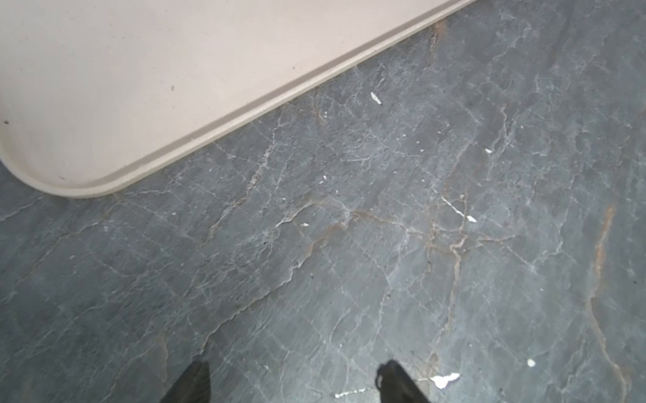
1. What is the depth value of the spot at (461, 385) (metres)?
0.181m
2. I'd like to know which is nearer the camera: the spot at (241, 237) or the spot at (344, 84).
The spot at (241, 237)
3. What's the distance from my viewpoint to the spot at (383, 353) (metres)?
0.172m
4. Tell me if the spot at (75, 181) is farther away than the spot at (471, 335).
Nope
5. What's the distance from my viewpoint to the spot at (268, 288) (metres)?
0.161m
